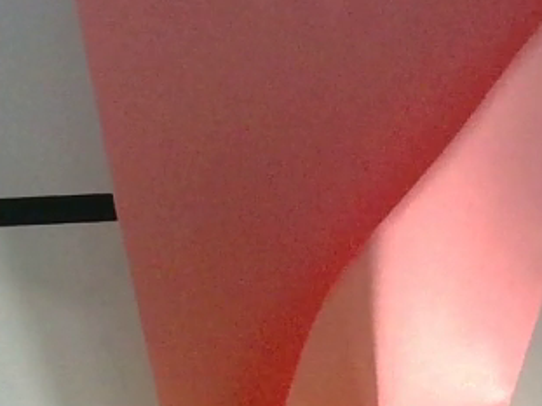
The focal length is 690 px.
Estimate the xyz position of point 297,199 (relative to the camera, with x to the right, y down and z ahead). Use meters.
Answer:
(0.004, 0.000, 0.094)

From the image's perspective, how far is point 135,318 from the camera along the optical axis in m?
0.101

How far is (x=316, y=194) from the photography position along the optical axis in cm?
9.4

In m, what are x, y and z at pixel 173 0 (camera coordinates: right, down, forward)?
(-0.013, -0.027, 0.092)

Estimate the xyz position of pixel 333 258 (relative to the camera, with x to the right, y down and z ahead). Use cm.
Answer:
(0.9, 0.8, 9.5)

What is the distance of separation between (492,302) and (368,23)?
0.043m

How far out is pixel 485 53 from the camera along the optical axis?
93mm

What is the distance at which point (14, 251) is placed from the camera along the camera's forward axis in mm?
99

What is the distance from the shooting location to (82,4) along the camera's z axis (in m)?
0.094

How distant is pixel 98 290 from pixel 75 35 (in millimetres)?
36

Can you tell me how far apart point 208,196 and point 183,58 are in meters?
0.019

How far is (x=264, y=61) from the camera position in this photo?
0.092m

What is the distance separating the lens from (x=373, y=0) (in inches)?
3.61

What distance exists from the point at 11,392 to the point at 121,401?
0.016m

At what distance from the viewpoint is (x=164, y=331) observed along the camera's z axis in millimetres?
98

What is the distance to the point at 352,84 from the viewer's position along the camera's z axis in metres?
0.093

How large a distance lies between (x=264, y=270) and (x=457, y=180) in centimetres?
2.9
